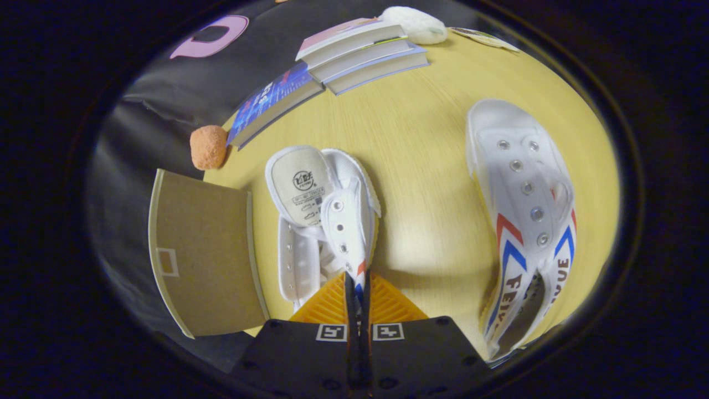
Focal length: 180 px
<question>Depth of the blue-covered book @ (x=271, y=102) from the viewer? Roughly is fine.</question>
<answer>26 centimetres</answer>
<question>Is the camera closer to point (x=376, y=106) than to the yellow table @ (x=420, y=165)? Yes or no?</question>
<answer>No</answer>
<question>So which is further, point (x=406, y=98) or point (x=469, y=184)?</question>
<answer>Point (x=406, y=98)</answer>
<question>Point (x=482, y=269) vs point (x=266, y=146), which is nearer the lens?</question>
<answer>Point (x=482, y=269)</answer>
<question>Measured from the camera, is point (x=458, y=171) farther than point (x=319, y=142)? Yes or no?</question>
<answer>No</answer>
